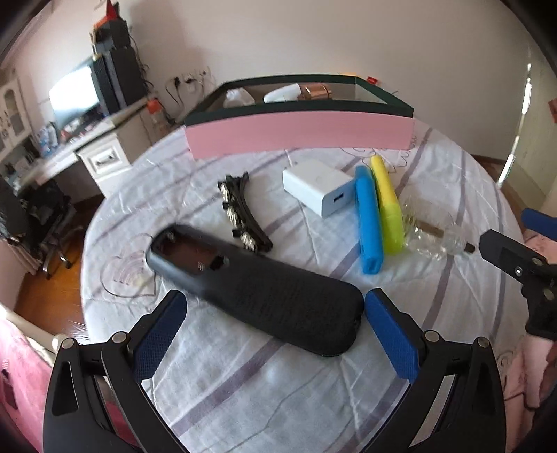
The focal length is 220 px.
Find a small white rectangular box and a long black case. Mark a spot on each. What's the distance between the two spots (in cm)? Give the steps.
Small white rectangular box: at (326, 189), depth ≈ 15.2 cm
Long black case: at (314, 312), depth ≈ 10.2 cm
Gap in the image plane ≈ 7.4 cm
Depth gap = 15.2 − 10.2 = 5.0 cm
Distance = √(gap in the image plane² + depth gap²) = √(7.4² + 5.0²) = 8.9 cm
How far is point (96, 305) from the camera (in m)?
0.120
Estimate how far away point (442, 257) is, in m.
0.121
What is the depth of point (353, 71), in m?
1.027
